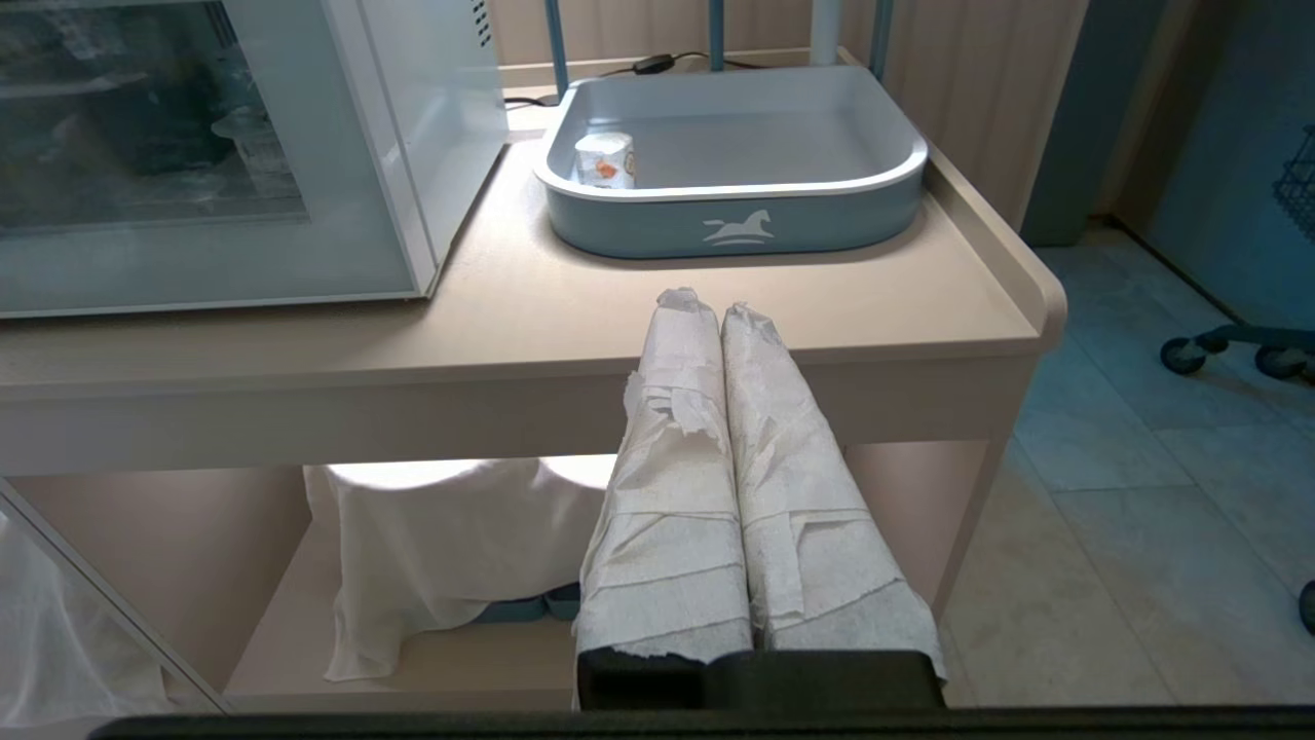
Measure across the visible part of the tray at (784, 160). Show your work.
True span ≈ 32.8 cm
Opposite edges: (535, 173), (926, 153)
Span in pixels = √((926 − 535)² + (173 − 153)²) = 392 px
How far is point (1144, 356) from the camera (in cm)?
169.0
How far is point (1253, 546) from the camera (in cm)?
131.7
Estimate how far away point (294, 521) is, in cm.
95.0
